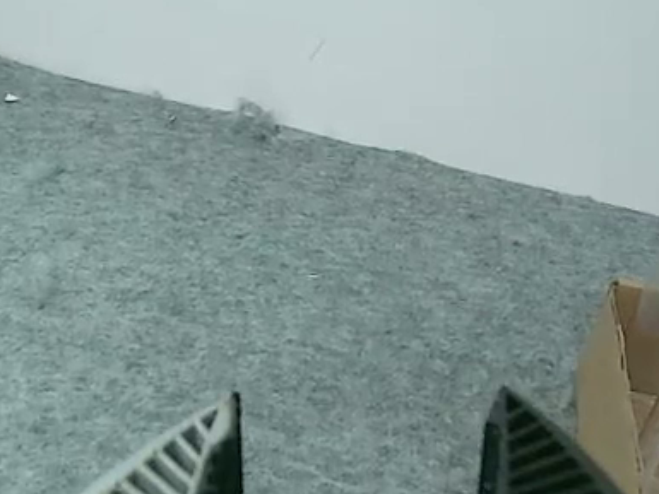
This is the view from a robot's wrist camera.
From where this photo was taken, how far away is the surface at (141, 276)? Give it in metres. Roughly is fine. Somewhere near 0.41 metres.
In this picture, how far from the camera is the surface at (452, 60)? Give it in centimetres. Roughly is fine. I'd say 55 centimetres.
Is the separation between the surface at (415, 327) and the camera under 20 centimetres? No.
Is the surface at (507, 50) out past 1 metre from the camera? No.
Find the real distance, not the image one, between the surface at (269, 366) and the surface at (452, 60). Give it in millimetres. Straight line: 294 millimetres.
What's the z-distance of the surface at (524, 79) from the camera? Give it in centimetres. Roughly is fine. It's 54 centimetres away.
